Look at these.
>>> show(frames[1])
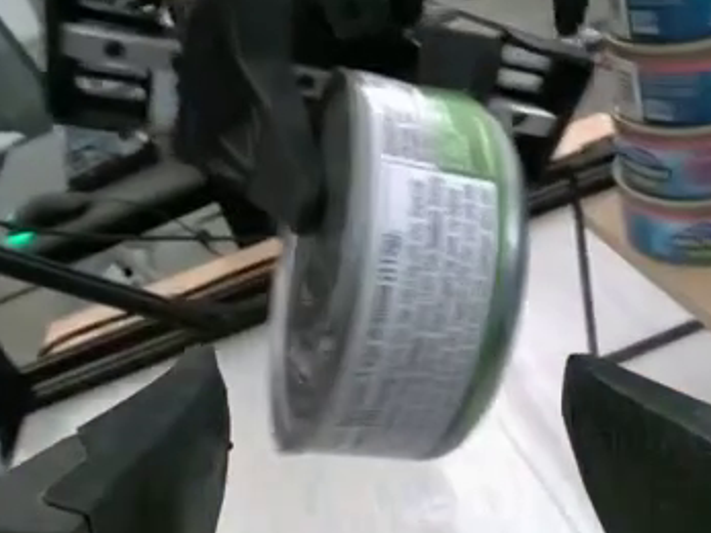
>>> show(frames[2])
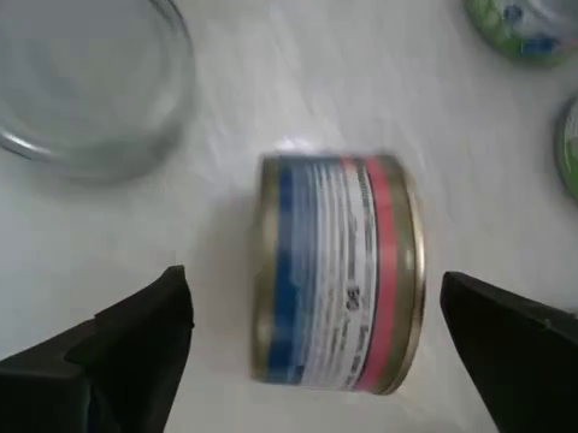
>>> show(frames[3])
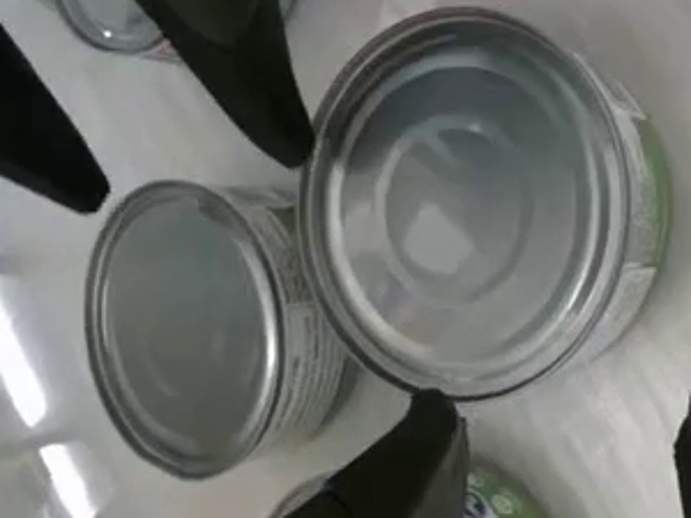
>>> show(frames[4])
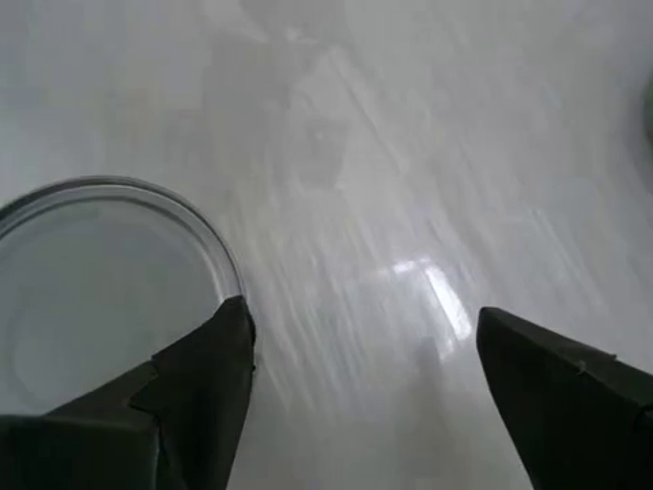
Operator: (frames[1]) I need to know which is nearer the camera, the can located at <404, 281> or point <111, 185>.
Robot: The can located at <404, 281>, it seems.
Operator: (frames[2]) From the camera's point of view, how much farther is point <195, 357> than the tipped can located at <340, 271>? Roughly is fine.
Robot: Looks like 7 cm.
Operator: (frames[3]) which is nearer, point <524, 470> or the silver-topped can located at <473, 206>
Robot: Looks like the silver-topped can located at <473, 206>.
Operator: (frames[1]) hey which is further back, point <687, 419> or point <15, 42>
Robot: Point <15, 42> is further away.
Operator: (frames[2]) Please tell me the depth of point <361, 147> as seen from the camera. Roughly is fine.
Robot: The depth is 20 cm.
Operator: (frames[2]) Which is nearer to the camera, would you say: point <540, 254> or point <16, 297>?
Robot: Point <16, 297> is closer.
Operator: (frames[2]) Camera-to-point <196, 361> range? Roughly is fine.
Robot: Close to 18 cm.
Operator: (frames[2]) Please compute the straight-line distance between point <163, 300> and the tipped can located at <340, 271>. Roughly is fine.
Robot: Around 5 cm.
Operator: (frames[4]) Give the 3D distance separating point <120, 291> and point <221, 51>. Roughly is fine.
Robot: ~10 cm
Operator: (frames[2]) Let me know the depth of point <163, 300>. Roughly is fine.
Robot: Around 8 cm.
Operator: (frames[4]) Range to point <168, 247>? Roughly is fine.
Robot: About 13 cm.
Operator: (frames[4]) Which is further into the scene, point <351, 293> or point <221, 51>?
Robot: Point <221, 51> lies farther out.
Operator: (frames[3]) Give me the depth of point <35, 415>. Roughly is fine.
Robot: It's roughly 34 cm from the lens.
